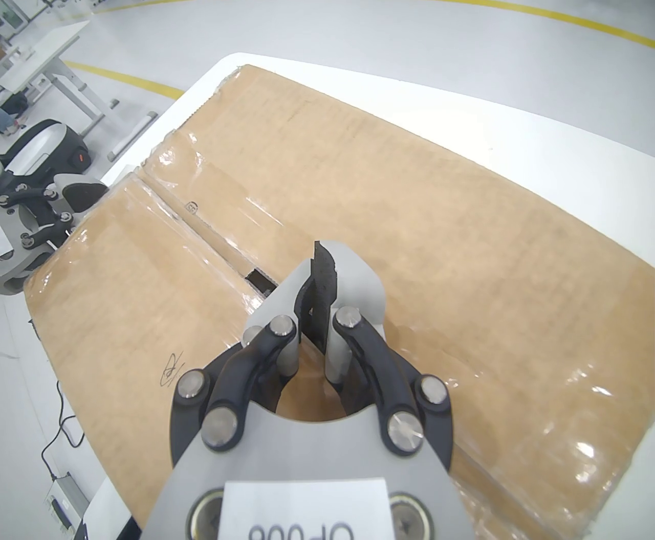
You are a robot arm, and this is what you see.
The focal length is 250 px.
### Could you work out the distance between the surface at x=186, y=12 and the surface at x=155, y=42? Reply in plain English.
roughly 0.5 metres

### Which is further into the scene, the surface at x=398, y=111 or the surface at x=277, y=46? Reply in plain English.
The surface at x=277, y=46 is further away.

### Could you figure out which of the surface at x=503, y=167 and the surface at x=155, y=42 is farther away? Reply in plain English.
The surface at x=155, y=42 is deeper.

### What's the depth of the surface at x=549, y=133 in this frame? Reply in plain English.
About 0.3 metres.

